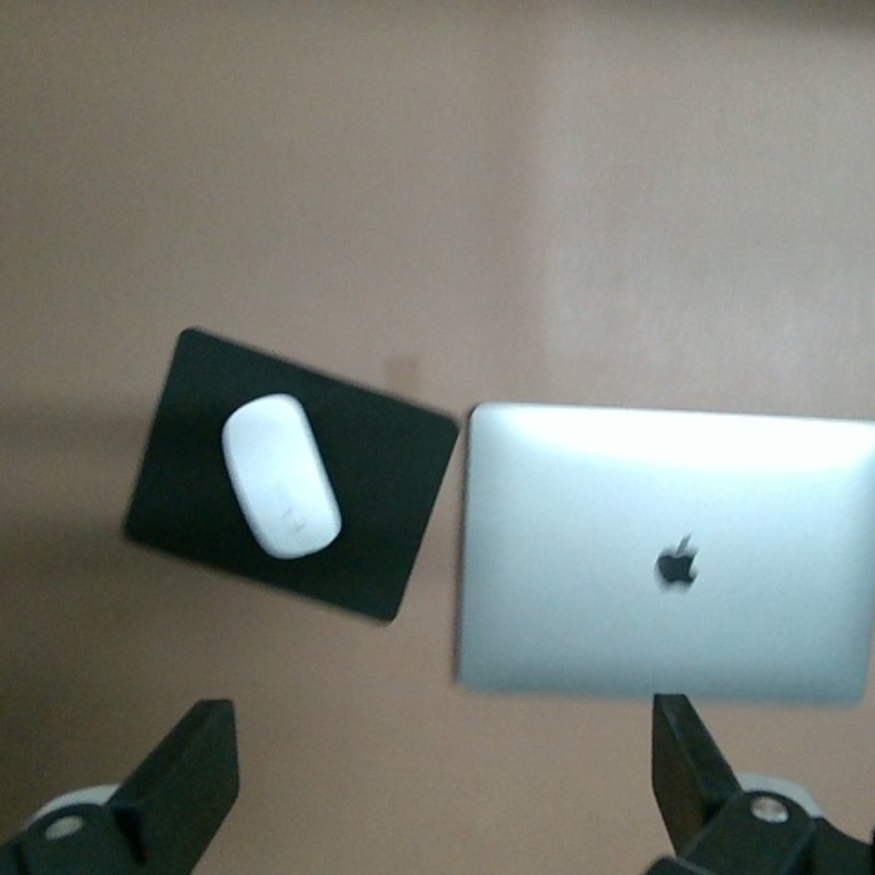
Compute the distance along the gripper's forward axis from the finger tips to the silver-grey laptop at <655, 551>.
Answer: Approximately 34.1 cm.
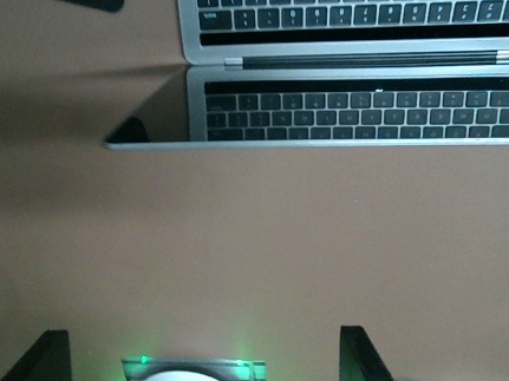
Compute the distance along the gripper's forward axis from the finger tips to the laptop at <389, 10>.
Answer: Approximately 20.3 cm.
